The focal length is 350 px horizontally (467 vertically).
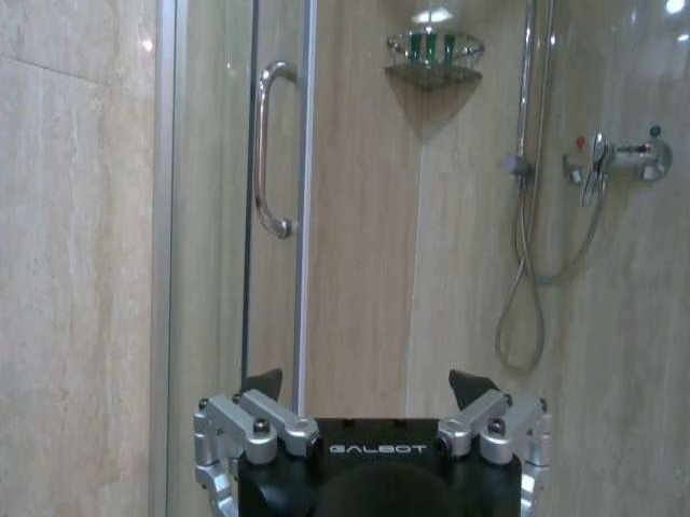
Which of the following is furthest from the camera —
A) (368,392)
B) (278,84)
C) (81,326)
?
(368,392)

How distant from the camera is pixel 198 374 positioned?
77.3cm

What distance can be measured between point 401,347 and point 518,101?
2.275 feet

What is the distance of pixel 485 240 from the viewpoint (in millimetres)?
1069

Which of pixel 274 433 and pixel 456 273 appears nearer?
pixel 274 433

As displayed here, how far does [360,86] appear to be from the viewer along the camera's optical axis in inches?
41.60

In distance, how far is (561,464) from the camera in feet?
2.95

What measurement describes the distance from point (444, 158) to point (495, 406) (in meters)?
1.12

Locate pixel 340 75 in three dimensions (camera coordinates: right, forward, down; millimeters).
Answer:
(-25, 1007, -401)

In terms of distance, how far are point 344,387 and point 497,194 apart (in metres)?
0.64

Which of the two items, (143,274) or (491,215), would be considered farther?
(491,215)

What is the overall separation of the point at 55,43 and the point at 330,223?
25.39 inches

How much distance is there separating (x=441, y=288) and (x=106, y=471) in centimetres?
96.4

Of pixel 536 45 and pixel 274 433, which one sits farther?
pixel 536 45

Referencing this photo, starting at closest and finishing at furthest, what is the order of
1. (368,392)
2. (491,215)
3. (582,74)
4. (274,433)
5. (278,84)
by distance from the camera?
(274,433), (278,84), (582,74), (491,215), (368,392)

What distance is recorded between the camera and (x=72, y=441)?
655 mm

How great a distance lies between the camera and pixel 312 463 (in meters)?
0.12

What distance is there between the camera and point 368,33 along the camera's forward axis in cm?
106.1

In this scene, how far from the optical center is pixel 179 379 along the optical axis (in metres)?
0.74

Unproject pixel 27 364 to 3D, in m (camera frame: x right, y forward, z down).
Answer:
(-0.559, 0.608, 0.134)

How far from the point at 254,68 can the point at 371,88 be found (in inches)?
27.98

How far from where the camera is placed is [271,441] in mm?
120

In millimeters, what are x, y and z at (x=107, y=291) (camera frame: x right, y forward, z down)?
(-465, 673, 42)
